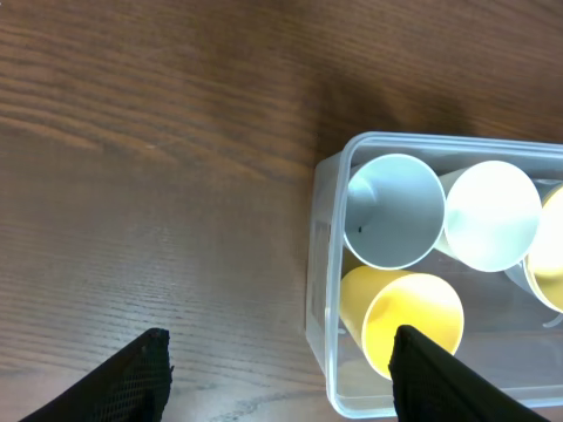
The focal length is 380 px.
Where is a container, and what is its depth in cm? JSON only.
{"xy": [560, 361], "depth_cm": 36.3}
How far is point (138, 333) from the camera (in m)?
0.314
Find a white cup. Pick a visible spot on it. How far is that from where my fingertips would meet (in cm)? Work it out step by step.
Where the fingertips would meet: at (269, 345), depth ≈ 9.5 cm
White cup: at (493, 215), depth ≈ 28.1 cm
Ahead = object depth − fingertip depth = 28.1 − 9.5 = 18.6 cm
Right of the fingertips ≈ 16.4 cm
Down from the fingertips ≈ -3.1 cm
Straight-line distance = √(ahead² + right² + down²) = √(18.6² + 16.4² + (-3.1)²) = 25.0 cm
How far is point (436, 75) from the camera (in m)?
0.350
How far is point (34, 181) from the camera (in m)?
0.292
